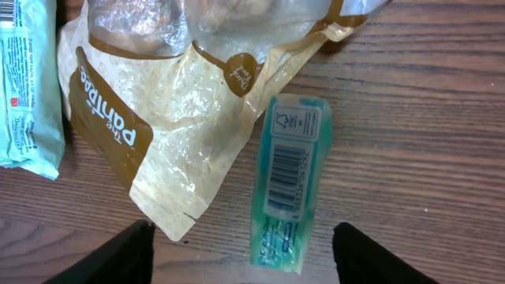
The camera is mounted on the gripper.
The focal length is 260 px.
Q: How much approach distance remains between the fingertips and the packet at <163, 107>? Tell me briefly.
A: Roughly 2.1 in.
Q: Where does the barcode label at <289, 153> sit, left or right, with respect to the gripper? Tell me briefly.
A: My answer: right.
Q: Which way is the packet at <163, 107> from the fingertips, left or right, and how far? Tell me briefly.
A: Best guess: 1.7 in to the left.
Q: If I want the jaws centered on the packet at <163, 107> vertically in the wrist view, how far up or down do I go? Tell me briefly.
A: Jog 1.3 in up.
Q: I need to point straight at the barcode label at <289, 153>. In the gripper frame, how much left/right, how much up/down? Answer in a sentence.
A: The gripper should go 0.6 in to the right and 1.0 in up.
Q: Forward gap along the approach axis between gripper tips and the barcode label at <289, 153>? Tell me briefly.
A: About 0.6 in, forward only.
